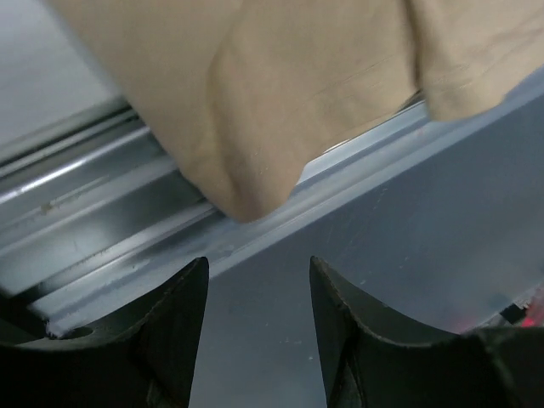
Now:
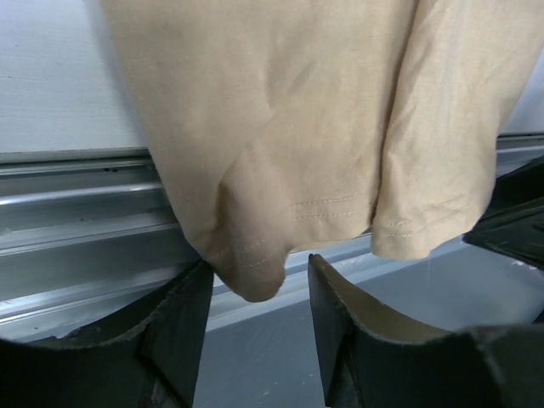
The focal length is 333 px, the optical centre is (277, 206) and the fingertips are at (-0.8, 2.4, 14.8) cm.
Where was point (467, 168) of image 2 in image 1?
out of view
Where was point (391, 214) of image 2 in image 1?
[438, 66]
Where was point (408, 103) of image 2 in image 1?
out of view
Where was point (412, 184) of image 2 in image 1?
[459, 16]
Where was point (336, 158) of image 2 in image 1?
[346, 24]
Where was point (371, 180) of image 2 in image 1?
[399, 33]
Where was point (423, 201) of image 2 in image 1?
[484, 34]
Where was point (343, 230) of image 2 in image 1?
[379, 105]
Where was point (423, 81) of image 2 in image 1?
out of view
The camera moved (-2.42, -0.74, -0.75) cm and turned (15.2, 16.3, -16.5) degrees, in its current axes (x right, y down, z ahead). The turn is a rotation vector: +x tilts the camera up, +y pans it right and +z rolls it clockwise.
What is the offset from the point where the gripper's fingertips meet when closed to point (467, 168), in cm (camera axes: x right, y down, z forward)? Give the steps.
Match in image 1: out of view, so can't triangulate
Estimated depth ~ 18.2 cm
Right of the camera = (x - centre x) * depth / focal length = (467 - 277) * 18.2 / 333 = 10.4 cm
Down from the camera = (y - centre y) * depth / focal length = (168 - 206) * 18.2 / 333 = -2.1 cm
Offset = (right, down, depth) - fingertips = (10.4, -2.1, 18.2) - (-0.8, 2.4, 14.8) = (11.2, -4.5, 3.4) cm
Between the fingers? no
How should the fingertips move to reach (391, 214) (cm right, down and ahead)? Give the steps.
Match in image 1: (438, 66)
Lens distortion: small
Without the rotation = (438, 66) rotated by (-15.2, -16.3, 16.5) degrees = (344, 200)
Disparity in x = 344 - 391 = -47 px
Pixels from centre = 344 - 277 = 67 px
Depth = (focal length * move right - pixels from centre * move ahead) / disparity = (333 * (-2.42) - 67 * (-0.75)) / (-47) = (-805.86 - (-50.25)) / (-47) = -755.61 / (-47) = 16.1 cm
Right of the camera = (x - centre x) * depth / focal length = (391 - 277) * 16.1 / 333 = 5.5 cm
Down from the camera = (y - centre y) * depth / focal length = (214 - 206) * 16.1 / 333 = 0.4 cm
Offset = (right, down, depth) - fingertips = (5.5, 0.4, 16.1) - (-0.8, 2.4, 14.8) = (6.3, -2.0, 1.3) cm
Between the fingers? no
